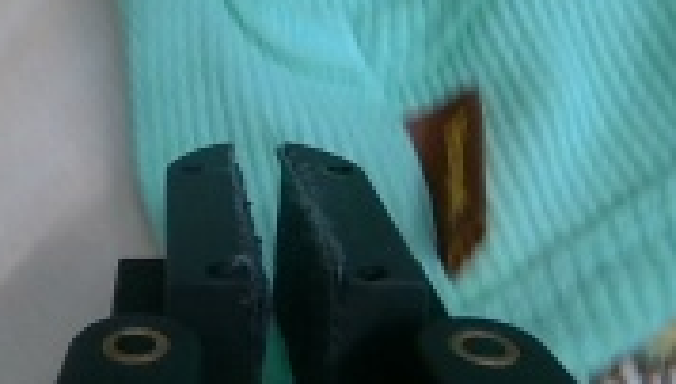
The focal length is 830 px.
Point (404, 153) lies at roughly 12.4 cm from the camera.
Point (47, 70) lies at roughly 13.0 cm from the camera.
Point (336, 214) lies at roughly 8.8 cm from the camera.
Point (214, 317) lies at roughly 7.7 cm from the camera.
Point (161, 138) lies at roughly 11.7 cm from the camera.
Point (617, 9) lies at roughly 13.5 cm from the camera.
